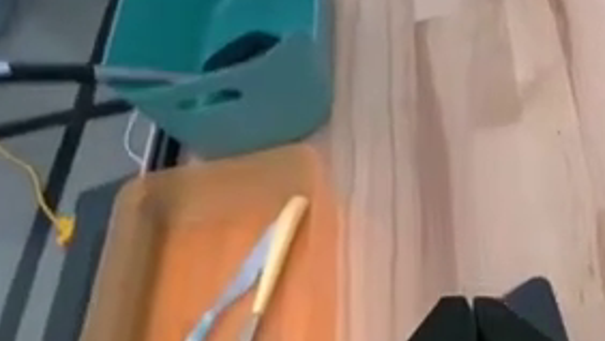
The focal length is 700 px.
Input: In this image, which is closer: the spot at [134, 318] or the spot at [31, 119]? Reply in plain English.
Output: Out of the spot at [134, 318] and the spot at [31, 119], closest to the camera is the spot at [134, 318].
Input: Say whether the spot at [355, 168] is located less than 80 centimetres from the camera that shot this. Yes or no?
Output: Yes
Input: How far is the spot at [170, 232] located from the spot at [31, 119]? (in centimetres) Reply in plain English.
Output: The estimated distance from the spot at [31, 119] to the spot at [170, 232] is 189.6 centimetres.
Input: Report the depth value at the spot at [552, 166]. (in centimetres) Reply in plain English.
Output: The spot at [552, 166] is at a depth of 54.2 centimetres.
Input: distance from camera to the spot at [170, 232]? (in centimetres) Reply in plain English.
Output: Along the camera's viewing axis, the spot at [170, 232] is 65.9 centimetres out.
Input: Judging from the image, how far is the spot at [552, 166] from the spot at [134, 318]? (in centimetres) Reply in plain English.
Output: The straight-line distance between the spot at [552, 166] and the spot at [134, 318] is 37.0 centimetres.
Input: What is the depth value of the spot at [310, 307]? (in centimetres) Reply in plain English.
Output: Along the camera's viewing axis, the spot at [310, 307] is 55.2 centimetres out.
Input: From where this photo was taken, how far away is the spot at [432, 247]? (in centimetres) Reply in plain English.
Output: The depth of the spot at [432, 247] is 54.3 centimetres.
